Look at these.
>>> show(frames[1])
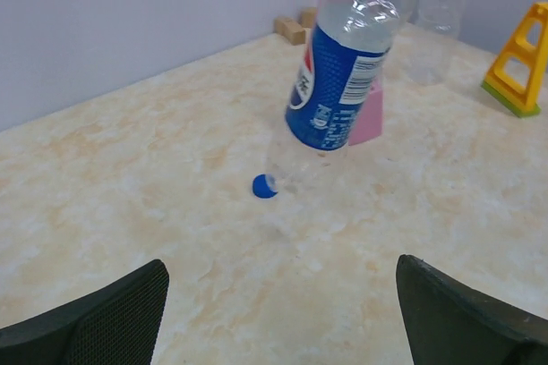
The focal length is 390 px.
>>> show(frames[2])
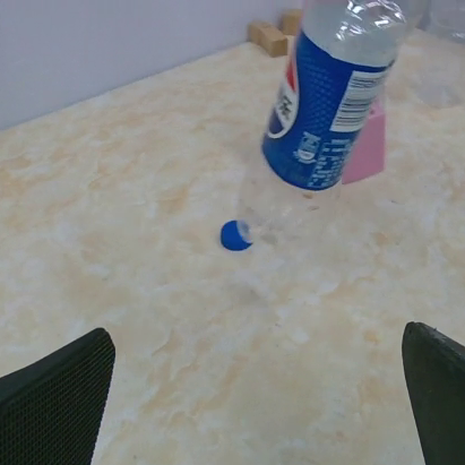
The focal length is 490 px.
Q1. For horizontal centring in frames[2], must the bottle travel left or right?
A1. left

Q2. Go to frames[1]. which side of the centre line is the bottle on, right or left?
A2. right

